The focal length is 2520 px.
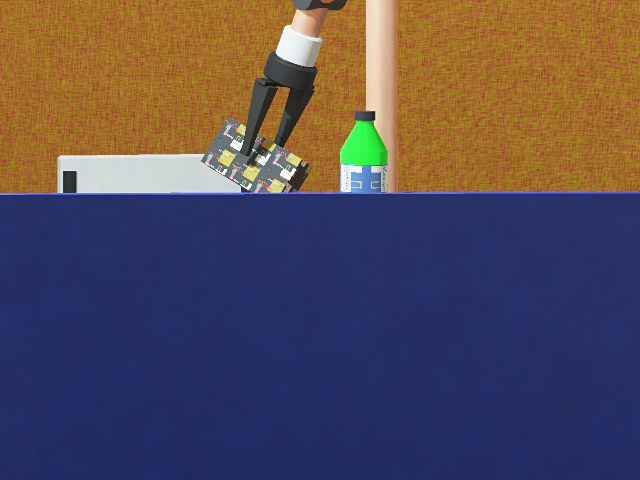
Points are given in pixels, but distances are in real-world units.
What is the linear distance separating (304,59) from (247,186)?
0.224m

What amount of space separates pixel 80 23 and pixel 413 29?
1.107m

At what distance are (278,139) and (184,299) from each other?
1288 millimetres

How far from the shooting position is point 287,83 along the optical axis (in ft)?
13.002

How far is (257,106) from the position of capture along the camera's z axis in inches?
156.32

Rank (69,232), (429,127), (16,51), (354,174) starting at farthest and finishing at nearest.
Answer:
(16,51) → (429,127) → (354,174) → (69,232)

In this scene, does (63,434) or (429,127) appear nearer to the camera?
(63,434)

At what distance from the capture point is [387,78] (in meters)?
3.733

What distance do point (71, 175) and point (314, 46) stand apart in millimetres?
1225

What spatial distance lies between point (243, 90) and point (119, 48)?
439mm

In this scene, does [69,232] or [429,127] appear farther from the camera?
[429,127]

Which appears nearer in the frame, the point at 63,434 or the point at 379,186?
the point at 63,434

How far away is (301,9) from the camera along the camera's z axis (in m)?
3.947

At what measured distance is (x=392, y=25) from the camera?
3.731 meters

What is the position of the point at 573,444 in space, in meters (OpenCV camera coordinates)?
(0.292, 0.236, 2.903)

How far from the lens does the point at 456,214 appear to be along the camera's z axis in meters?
2.845

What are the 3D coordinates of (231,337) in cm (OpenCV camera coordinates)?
(-9.9, 10.9, 280.7)

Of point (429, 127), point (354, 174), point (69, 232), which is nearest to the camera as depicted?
point (69, 232)

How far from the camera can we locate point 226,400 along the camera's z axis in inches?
110.79

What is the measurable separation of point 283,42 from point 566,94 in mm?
3272

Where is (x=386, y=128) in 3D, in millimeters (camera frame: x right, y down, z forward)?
(99, -166, 3739)

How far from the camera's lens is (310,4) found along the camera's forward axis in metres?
3.928

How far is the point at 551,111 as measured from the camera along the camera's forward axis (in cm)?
717.3
